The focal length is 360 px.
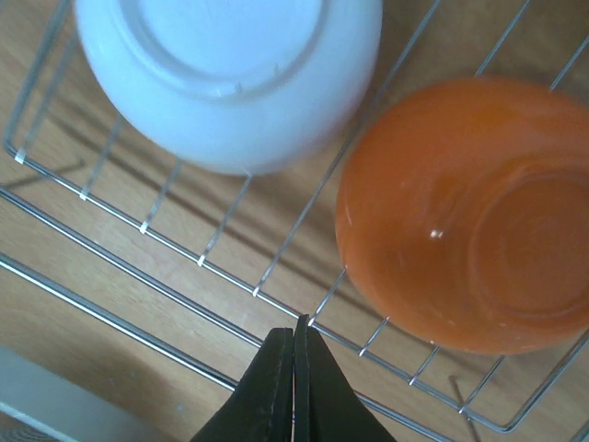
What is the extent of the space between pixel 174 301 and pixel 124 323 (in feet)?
0.103

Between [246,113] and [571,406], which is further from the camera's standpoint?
[571,406]

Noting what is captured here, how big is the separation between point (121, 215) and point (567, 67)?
0.746 ft

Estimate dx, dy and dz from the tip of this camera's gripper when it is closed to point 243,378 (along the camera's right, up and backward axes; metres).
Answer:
(-0.009, 0.005, 0.031)

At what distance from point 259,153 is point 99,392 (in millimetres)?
183

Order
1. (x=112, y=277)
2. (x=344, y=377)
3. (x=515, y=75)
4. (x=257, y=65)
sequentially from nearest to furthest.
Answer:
1. (x=344, y=377)
2. (x=257, y=65)
3. (x=515, y=75)
4. (x=112, y=277)

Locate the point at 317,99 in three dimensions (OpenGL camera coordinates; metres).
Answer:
(0.008, 0.037, -0.114)

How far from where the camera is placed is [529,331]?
0.388 ft

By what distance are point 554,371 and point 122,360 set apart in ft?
0.817

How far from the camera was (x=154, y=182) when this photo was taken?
0.187 meters

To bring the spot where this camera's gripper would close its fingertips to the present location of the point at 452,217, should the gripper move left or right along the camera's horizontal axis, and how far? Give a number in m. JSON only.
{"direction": "right", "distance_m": 0.049}

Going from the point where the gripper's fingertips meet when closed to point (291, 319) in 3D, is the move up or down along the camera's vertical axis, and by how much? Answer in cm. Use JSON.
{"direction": "down", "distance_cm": 2.2}

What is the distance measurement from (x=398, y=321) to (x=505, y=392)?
0.120 m

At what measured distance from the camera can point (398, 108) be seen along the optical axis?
5.49 inches

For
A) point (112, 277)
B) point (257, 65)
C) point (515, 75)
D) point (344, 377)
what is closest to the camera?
point (344, 377)

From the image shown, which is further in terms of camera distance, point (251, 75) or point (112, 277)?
point (112, 277)

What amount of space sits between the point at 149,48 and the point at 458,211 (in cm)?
10.3

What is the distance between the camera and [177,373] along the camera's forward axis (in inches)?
8.19

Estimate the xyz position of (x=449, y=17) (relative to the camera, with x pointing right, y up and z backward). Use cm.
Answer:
(7.6, 9.6, -17.2)

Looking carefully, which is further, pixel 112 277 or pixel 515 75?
pixel 112 277

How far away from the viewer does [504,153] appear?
0.108 metres

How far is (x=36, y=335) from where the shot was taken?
204 millimetres

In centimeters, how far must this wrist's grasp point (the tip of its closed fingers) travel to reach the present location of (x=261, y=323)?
11.1

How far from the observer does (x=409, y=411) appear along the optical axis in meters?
0.212

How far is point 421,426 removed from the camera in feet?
0.696

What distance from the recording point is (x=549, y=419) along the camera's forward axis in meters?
0.213

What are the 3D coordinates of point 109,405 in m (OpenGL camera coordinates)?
(-0.106, -0.109, -0.208)
